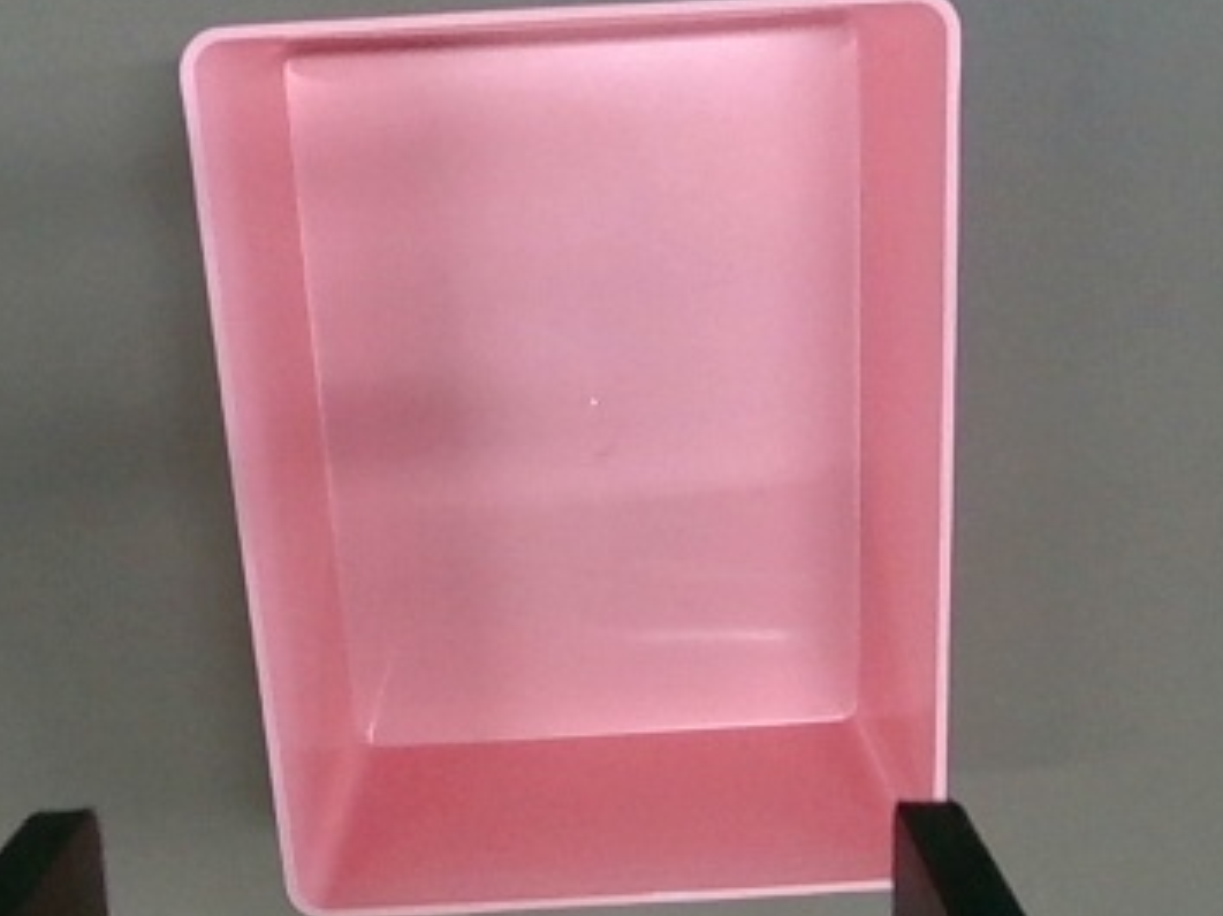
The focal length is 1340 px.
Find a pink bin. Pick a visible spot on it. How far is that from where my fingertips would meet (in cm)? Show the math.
Where the fingertips would meet: at (500, 827), depth ≈ 16.4 cm
Pink bin: at (585, 285), depth ≈ 53.3 cm
Forward = object depth − fingertip depth = 53.3 − 16.4 = 36.9 cm
Right of the fingertips ≈ 0.9 cm
Down from the fingertips ≈ -8.2 cm
Total distance = √(forward² + right² + down²) = √(36.9² + 0.9² + (-8.2)²) = 37.8 cm
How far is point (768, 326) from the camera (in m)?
0.54
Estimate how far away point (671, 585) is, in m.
0.57
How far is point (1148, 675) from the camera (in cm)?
58.0
